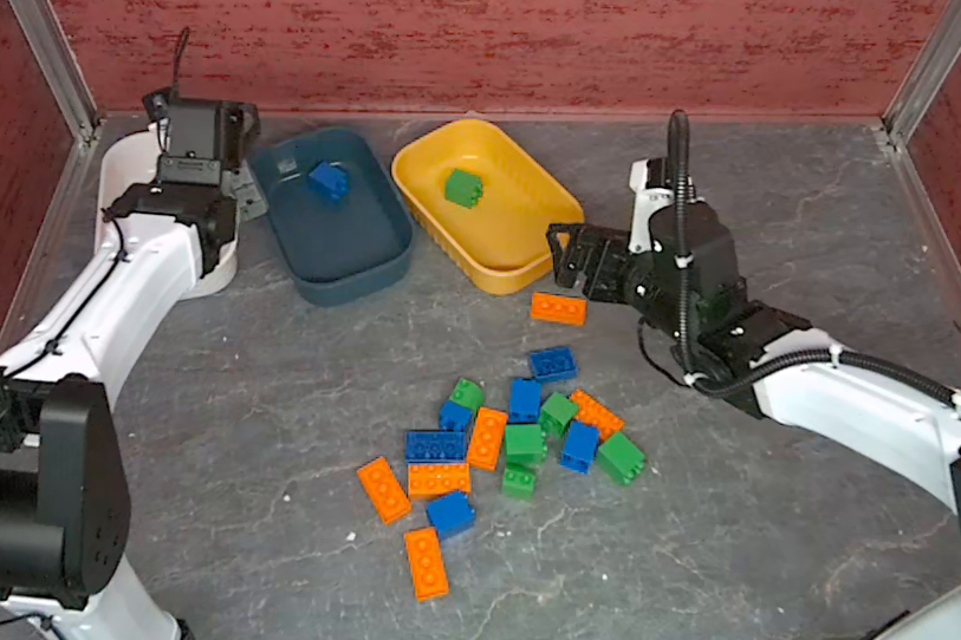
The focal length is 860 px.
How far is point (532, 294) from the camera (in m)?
1.04
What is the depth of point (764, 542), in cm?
86.8
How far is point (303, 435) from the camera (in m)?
0.94
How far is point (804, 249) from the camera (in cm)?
110.4
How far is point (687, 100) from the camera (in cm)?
125.0
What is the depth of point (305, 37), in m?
1.16
